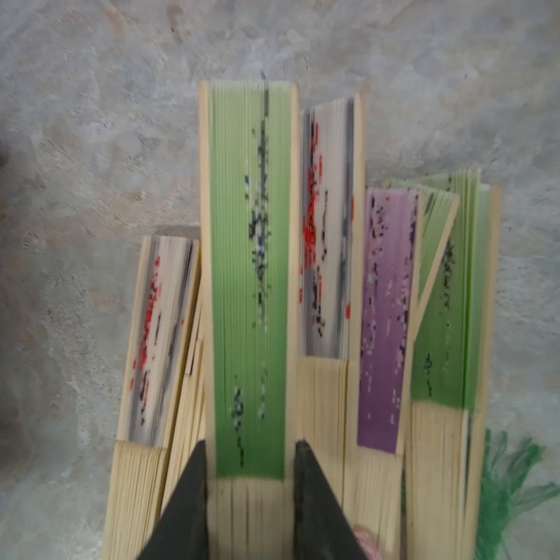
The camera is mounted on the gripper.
Query: Along the gripper's pointing direction, how far is the fingertip plane from the green fan located at (248, 290)? (Unit: meters) Tell me briefly.
Result: About 0.010m.
Query: What vertical correction in the tool frame aligns the tool tip with the green fan located at (248, 290)? (Unit: meters) Tell me briefly.
Result: Estimate: 0.049m up.
Query: How far left/right must the TCP travel to sit in line with the green fan located at (248, 290)? (Unit: meters) Tell me briefly.
Result: From here, 0.005m to the left.
